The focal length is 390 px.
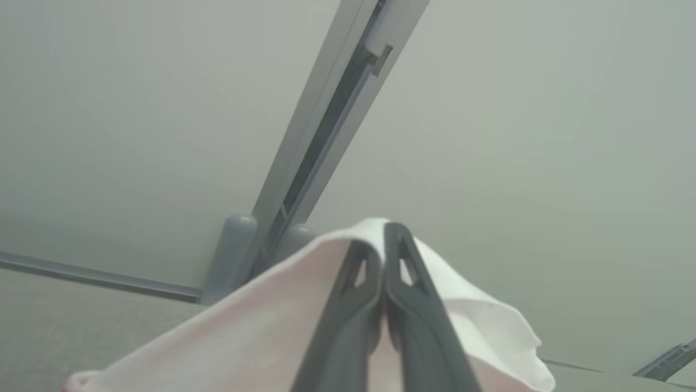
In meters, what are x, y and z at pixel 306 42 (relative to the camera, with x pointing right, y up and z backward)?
(-0.039, 0.147, -0.384)

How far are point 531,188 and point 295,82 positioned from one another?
1.113 feet

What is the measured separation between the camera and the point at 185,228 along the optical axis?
50.5cm

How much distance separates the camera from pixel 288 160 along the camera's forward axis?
466 millimetres

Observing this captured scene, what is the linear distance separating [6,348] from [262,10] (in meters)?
0.30

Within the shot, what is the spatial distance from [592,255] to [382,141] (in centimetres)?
42.2

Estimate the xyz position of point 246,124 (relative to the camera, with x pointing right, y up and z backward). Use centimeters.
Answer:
(-10.5, 7.5, -42.9)

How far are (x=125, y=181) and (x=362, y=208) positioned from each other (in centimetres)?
27.4

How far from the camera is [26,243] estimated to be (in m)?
0.49

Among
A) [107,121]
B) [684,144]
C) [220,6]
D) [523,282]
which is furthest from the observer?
[523,282]

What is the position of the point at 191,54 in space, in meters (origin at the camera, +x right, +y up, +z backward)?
(-0.143, 0.131, -0.379)

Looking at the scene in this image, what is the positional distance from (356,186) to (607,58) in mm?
328

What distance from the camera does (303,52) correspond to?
1.277ft

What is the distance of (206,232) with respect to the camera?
20.17 inches

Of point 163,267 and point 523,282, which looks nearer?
point 163,267

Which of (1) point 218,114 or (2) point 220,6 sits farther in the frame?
(1) point 218,114

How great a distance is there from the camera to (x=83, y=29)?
1.175 ft

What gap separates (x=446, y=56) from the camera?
0.41 metres

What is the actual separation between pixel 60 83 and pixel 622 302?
2.962ft

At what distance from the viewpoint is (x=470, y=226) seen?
554mm

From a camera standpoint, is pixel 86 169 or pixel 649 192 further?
pixel 649 192

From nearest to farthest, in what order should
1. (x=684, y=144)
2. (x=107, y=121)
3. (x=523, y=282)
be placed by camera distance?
(x=107, y=121), (x=684, y=144), (x=523, y=282)

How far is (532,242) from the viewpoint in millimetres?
581
